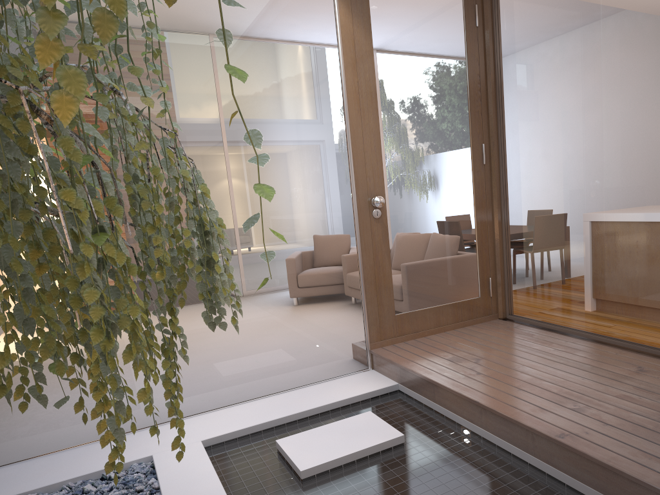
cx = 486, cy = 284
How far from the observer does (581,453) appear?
2053mm

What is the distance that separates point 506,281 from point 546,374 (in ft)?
4.48

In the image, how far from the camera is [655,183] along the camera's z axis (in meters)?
2.96

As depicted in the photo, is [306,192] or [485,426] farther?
[306,192]

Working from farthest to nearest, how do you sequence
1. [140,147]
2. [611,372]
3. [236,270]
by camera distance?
[236,270] → [611,372] → [140,147]

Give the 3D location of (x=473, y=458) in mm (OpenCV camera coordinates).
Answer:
(-26, 785, 2441)

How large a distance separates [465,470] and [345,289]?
5.27 ft

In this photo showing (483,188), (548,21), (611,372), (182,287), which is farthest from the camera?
(483,188)

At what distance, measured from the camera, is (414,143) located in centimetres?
366

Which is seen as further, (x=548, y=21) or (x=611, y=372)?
(x=548, y=21)

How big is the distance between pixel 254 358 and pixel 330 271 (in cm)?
68

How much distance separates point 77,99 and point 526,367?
2769mm

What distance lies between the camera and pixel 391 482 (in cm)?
229

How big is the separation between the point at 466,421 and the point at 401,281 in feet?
4.28

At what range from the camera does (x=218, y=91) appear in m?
2.94

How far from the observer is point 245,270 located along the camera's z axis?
3.12 m

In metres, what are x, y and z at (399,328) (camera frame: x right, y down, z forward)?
(-0.56, 0.31, 3.74)

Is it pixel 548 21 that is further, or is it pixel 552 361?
pixel 548 21

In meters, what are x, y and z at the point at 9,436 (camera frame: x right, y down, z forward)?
(-2.25, 0.73, 2.59)

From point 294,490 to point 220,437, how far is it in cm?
74

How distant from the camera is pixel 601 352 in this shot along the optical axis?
321cm

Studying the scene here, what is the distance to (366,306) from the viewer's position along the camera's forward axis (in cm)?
357

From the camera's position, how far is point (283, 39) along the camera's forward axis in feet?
10.2
